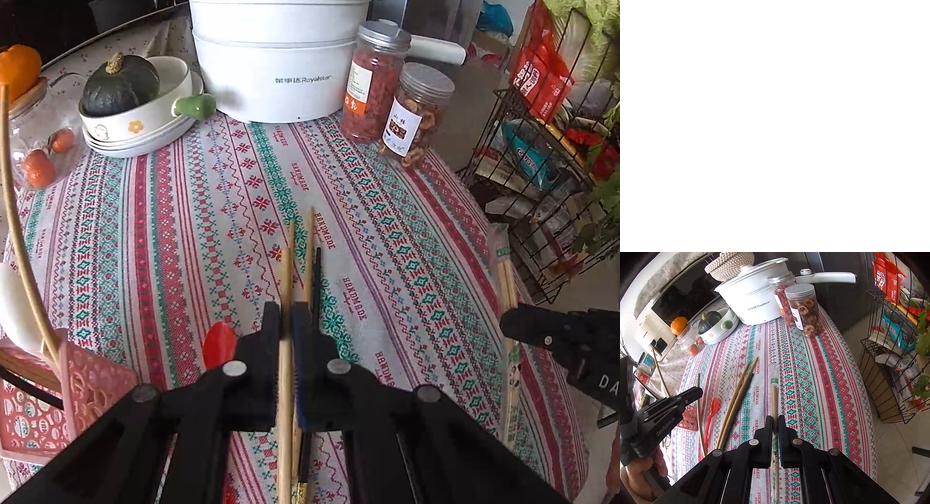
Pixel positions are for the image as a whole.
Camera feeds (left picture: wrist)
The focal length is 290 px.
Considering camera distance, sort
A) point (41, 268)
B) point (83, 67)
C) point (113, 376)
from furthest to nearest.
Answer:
point (83, 67), point (41, 268), point (113, 376)

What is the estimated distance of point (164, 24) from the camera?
372 millimetres

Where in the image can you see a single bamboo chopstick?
(284, 394)

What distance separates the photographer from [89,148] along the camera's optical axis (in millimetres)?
298

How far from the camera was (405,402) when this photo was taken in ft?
0.24

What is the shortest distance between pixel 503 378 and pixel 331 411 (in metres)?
0.23

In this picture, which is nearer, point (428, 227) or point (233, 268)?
point (233, 268)

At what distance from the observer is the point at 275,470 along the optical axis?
0.543 feet

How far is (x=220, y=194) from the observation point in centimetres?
28.0

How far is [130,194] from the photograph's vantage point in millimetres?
267

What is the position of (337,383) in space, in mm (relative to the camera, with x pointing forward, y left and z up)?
(78, -8, -38)

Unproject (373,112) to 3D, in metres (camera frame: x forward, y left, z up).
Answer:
(0.299, -0.075, 0.157)

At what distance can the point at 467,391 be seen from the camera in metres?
0.20

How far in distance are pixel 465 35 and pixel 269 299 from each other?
1.19m

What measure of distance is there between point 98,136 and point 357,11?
12.55 inches

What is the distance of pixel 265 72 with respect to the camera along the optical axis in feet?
0.86

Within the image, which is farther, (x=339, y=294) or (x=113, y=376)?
(x=339, y=294)

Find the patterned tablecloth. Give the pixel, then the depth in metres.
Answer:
[184,233], 0.254 metres

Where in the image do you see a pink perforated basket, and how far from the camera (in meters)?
(85, 384), 0.112 meters

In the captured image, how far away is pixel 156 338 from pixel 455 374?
9.82 inches
